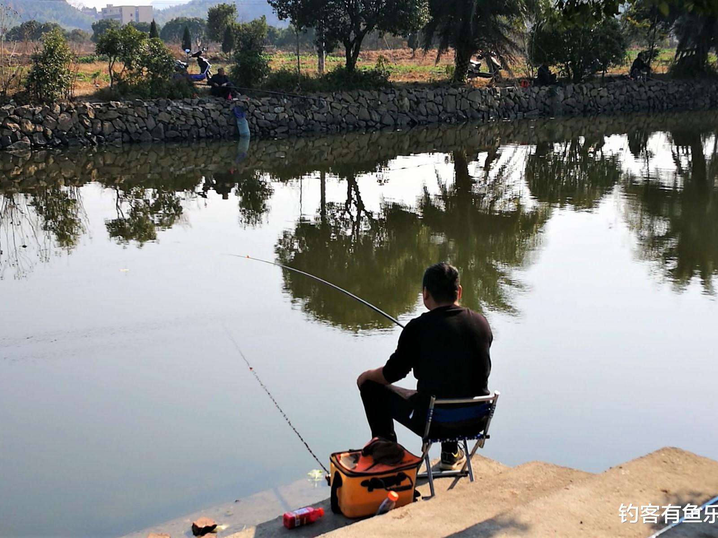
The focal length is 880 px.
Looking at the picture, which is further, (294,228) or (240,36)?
(240,36)

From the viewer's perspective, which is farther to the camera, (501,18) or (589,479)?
(501,18)

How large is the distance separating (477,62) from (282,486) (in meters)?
24.5

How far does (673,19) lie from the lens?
28.7 m

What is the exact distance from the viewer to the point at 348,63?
23.9 metres

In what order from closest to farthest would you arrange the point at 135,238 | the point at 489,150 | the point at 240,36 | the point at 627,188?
the point at 135,238 < the point at 627,188 < the point at 489,150 < the point at 240,36

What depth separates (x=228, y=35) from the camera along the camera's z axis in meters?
34.5

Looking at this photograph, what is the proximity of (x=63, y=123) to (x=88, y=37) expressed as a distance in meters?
52.6

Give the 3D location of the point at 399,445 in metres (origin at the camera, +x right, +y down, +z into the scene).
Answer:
(0.16, 0.70, 3.48)

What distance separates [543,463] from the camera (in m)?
3.70

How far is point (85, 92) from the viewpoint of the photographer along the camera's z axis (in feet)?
68.3

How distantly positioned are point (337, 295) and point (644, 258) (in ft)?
10.2

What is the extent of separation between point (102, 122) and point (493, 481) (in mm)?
17339

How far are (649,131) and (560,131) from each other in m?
2.11

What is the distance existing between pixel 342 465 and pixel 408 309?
3.32 meters

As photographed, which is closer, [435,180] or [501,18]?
[435,180]

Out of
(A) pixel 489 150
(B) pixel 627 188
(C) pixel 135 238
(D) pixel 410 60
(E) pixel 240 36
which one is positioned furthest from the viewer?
(D) pixel 410 60

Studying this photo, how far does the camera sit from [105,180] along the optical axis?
1409cm

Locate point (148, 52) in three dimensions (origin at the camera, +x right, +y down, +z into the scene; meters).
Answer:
(-4.97, -5.12, 20.77)

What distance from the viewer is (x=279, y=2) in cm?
2304

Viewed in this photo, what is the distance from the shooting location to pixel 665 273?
768cm

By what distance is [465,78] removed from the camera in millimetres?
25818

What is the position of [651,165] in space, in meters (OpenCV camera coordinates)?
(5.10, -1.81, 15.29)
